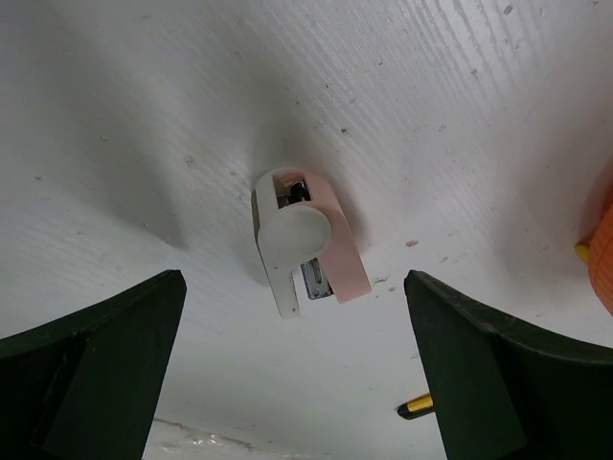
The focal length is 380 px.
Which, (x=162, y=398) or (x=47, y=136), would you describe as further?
(x=162, y=398)

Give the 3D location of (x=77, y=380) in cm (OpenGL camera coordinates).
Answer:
(-5.1, -3.2, -8.2)

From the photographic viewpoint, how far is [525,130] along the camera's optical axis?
0.477ft

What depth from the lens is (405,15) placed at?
11.2 cm

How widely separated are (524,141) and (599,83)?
30 mm

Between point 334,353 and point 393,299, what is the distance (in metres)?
0.056

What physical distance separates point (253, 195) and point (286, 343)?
0.353ft

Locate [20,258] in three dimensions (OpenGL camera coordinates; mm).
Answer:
(-116, -9, -148)

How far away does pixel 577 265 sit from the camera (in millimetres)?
211

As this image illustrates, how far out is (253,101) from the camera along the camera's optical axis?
0.122 meters

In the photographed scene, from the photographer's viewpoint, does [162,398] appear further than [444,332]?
Yes

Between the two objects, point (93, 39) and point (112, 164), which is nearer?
point (93, 39)

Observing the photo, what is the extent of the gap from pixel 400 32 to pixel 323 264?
0.272 ft

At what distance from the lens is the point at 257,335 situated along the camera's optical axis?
0.683 feet

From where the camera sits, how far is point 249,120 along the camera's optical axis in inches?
4.95

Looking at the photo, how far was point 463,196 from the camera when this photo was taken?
0.163 metres

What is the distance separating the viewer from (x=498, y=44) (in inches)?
4.79
